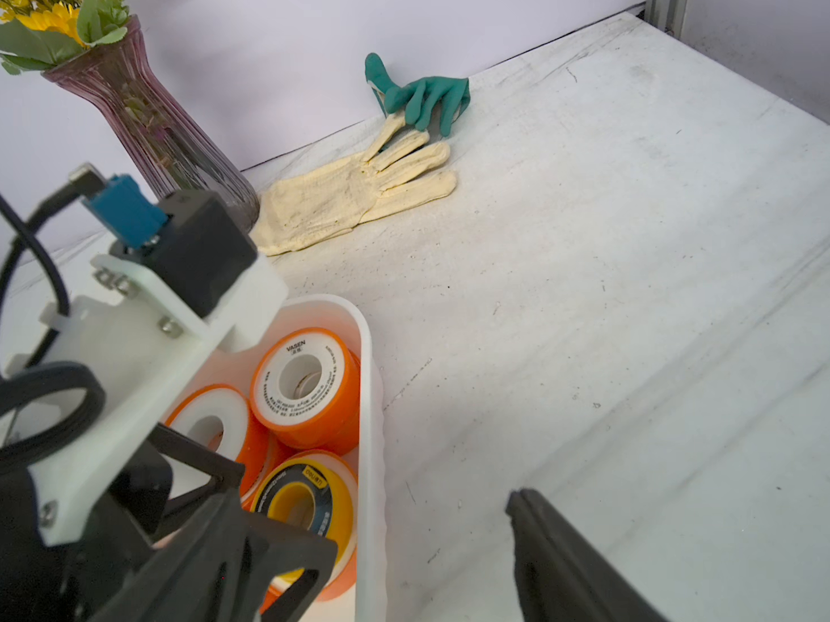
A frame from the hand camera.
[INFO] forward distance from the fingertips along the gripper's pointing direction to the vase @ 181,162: 14.3in
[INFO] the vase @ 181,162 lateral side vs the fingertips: Left
